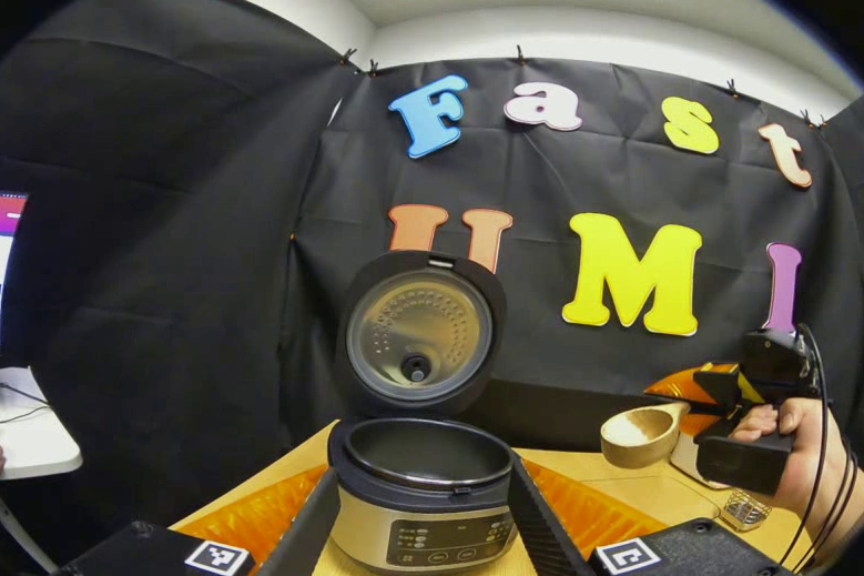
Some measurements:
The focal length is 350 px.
Query: Suppose someone stood far beyond both objects, looking straight back toward the camera. Which would be nearer to them, the rice cooker or the lid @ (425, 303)?
Result: the lid
Query: If the screen darkens row by row starting at the bottom, which of the rice cooker or the lid goes dark first?
Result: the rice cooker
